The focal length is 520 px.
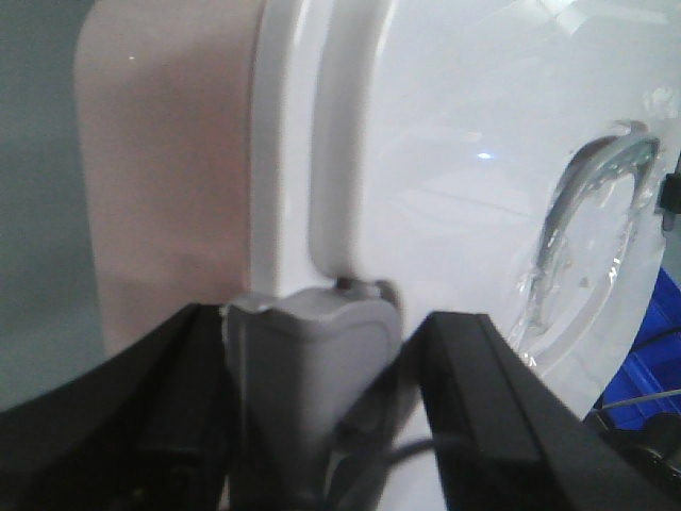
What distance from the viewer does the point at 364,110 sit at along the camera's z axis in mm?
87

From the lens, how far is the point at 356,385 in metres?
0.099

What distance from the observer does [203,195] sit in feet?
0.327

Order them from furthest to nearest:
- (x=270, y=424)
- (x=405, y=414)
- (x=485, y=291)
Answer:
(x=485, y=291) > (x=405, y=414) > (x=270, y=424)

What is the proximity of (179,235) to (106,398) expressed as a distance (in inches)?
1.55

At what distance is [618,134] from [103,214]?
7.17 inches

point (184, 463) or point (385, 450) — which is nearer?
point (184, 463)

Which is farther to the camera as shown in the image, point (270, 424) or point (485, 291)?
point (485, 291)

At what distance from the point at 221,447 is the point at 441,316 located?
4.9 cm

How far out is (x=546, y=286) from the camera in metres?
0.204

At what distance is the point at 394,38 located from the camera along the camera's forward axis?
8.7 centimetres

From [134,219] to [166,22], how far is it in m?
0.041

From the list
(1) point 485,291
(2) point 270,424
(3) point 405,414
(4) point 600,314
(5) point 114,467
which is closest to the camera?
(5) point 114,467

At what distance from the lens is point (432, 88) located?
0.102 metres

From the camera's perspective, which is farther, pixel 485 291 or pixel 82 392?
pixel 485 291

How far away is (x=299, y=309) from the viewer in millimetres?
89

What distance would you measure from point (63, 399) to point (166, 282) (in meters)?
0.043

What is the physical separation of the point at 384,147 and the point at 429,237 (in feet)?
0.097

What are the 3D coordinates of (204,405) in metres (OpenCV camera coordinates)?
(-0.019, 0.027, 0.082)

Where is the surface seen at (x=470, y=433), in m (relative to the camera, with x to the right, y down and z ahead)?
(0.021, 0.029, 0.075)

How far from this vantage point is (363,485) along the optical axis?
0.435 ft

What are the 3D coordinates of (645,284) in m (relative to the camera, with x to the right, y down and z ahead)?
(0.234, 0.038, 0.387)

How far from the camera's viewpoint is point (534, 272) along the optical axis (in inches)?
7.49
